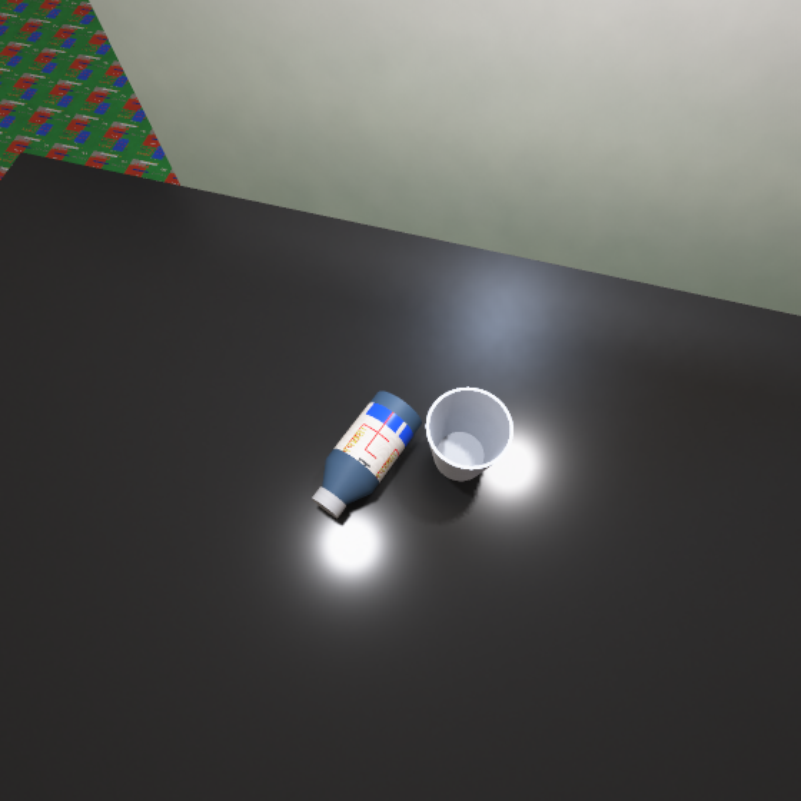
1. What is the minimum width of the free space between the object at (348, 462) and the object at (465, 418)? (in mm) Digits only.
15
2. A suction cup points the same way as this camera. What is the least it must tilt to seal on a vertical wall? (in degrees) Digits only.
67
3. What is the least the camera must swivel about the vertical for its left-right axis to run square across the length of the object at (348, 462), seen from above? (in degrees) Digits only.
35
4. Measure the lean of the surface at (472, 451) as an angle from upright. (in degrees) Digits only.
90
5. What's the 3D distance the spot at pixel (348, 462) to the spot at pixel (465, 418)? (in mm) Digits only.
122
